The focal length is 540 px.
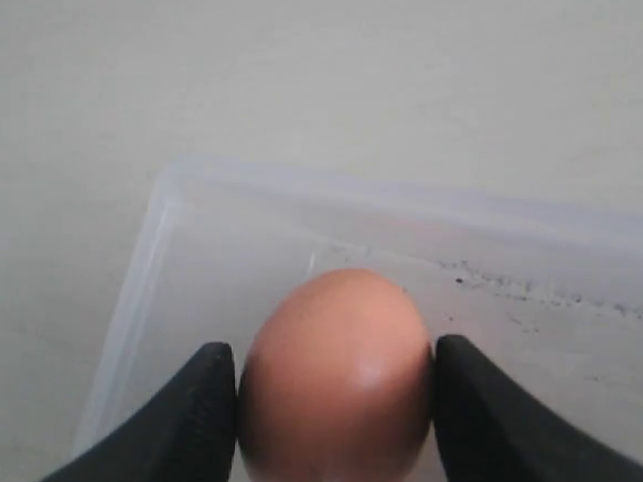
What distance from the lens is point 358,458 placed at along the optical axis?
102 millimetres

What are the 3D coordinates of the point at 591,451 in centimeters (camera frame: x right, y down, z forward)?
(3.6, 2.8, 7.4)

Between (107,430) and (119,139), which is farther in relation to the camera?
(119,139)

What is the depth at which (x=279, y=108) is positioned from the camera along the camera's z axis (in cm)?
18.9

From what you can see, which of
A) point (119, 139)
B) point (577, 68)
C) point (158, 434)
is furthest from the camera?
point (119, 139)

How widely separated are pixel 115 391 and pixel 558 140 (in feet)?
0.556

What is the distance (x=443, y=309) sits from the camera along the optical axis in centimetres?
14.5

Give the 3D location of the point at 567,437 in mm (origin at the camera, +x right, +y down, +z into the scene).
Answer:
(35, 28, 78)

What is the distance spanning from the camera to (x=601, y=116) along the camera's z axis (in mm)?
136

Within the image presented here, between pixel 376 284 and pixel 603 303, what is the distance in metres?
0.055

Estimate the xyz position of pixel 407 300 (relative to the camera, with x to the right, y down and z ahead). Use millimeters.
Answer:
(19, 13, 119)

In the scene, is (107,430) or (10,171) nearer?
(107,430)

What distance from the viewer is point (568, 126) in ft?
0.458

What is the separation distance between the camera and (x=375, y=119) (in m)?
0.169

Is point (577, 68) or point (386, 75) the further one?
point (386, 75)

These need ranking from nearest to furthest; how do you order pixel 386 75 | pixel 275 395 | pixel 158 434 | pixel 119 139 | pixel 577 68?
pixel 158 434
pixel 275 395
pixel 577 68
pixel 386 75
pixel 119 139

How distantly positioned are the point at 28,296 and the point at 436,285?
0.594 feet

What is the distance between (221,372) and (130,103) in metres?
0.163

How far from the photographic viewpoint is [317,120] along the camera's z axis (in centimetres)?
18.0

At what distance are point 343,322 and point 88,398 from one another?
0.141m

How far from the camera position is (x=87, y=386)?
0.682 ft

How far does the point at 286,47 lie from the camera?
7.60 inches

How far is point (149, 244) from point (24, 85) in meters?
0.133
